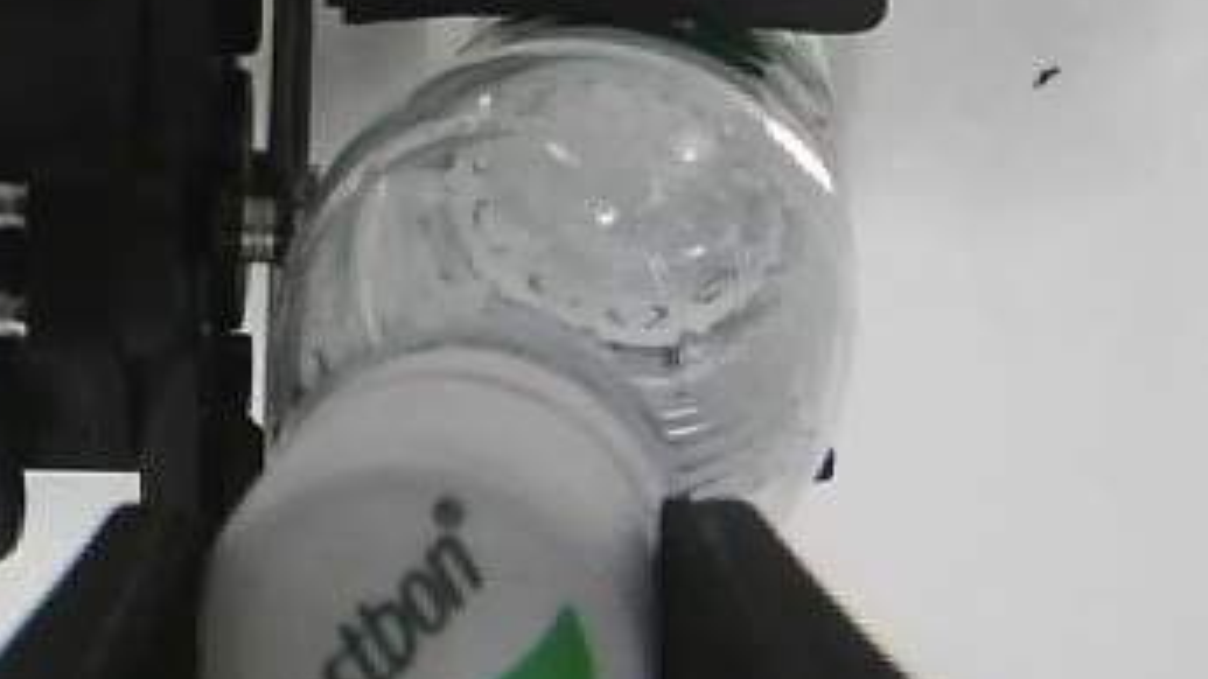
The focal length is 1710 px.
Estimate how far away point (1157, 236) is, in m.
0.267
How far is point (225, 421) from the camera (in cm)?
20.9
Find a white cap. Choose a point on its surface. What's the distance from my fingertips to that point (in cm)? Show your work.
Where the fingertips would meet: pixel (437, 632), depth ≈ 12.1 cm
White cap: pixel (432, 572), depth ≈ 10.5 cm
Forward = object depth − fingertip depth = 10.5 − 12.1 = -1.6 cm
Right of the fingertips ≈ 0.0 cm
Down from the fingertips ≈ -0.7 cm
Total distance = √(forward² + right² + down²) = √((-1.6)² + 0.0² + (-0.7)²) = 1.7 cm
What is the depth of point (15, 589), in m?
0.338
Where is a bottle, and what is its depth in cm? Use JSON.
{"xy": [565, 299], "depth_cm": 16.1}
